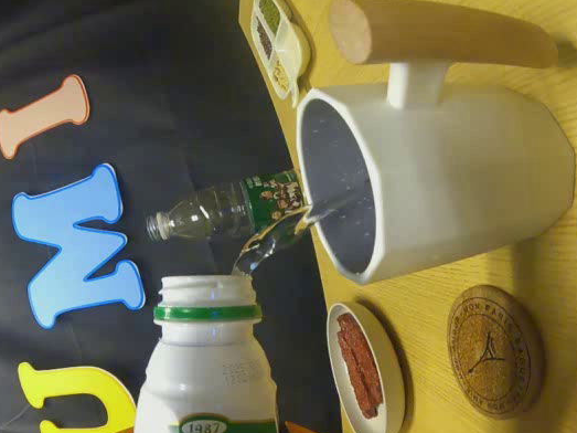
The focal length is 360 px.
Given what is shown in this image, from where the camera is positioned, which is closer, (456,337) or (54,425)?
(456,337)

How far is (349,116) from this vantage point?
4.14 inches

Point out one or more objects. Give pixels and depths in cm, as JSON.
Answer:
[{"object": "white bottle", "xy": [209, 425], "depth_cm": 8.7}]

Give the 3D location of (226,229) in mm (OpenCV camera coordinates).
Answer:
(-61, 14, 360)

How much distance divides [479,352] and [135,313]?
66.3 cm

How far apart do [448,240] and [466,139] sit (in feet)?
0.125

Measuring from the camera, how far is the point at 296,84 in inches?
17.20

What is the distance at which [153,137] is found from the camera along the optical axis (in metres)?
0.735

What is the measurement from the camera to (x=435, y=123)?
10.5 cm

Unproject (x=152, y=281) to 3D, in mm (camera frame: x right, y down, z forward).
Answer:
(-273, 146, 684)

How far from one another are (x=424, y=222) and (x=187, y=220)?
0.286 m

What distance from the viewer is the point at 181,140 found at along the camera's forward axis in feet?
2.431

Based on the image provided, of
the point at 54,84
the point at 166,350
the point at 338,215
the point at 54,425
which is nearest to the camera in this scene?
the point at 166,350

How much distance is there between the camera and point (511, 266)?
0.519ft

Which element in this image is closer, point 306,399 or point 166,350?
point 166,350

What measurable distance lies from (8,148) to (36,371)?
63.9 cm

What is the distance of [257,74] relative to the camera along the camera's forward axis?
0.784m

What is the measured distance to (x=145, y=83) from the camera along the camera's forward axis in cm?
75.4
